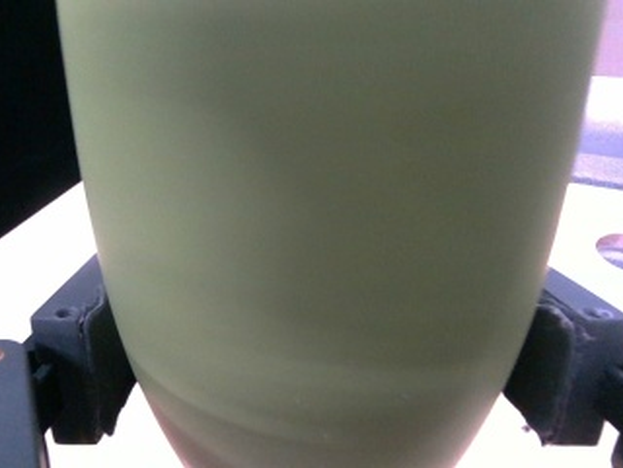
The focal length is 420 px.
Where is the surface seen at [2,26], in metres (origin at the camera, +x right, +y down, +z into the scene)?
(-0.721, -0.487, 0.920)

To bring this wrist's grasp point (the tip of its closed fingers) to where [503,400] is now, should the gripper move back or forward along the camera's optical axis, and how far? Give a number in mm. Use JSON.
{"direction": "forward", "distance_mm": 154}

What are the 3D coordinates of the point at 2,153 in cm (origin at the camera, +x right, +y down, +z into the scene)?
(-77.3, -20.3, 98.7)

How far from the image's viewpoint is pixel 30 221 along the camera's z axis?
0.447m

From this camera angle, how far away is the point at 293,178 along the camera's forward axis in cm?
4.6

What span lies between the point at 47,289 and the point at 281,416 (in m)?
0.386

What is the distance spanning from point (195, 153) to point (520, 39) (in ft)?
0.115

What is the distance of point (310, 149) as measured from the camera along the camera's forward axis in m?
0.045

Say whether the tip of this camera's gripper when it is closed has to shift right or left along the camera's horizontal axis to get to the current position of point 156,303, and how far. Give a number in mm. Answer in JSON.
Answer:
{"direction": "left", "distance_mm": 20}

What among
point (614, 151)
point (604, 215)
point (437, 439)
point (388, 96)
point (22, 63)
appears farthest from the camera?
point (614, 151)

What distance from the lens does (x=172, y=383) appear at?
0.209ft

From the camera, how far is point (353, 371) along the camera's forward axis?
57mm

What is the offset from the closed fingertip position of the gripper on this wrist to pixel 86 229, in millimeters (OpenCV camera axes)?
(-237, -12, 316)

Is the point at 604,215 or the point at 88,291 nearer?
the point at 88,291

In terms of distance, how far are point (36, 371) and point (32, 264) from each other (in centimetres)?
39.9

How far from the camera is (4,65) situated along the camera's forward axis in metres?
0.945

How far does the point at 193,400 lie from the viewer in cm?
6.3

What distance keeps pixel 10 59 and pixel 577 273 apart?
3.944 ft

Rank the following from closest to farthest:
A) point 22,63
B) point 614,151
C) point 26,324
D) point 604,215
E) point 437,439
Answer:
point 437,439 → point 26,324 → point 604,215 → point 22,63 → point 614,151

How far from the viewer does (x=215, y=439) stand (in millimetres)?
66

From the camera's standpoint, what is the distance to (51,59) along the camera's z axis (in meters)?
1.046

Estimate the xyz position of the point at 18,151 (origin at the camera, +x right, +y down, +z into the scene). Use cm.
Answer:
(-75.5, -21.4, 102.0)

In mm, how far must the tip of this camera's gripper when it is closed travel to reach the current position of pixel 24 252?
416

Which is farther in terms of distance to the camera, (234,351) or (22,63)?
(22,63)

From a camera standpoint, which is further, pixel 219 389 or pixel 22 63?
pixel 22 63

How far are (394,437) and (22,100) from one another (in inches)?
49.30
